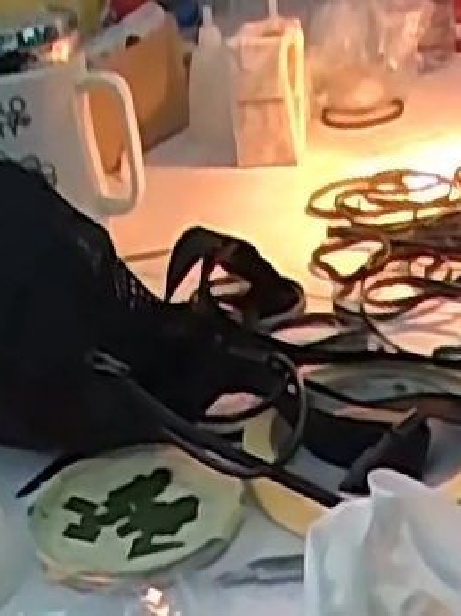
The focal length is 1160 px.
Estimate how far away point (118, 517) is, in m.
0.430
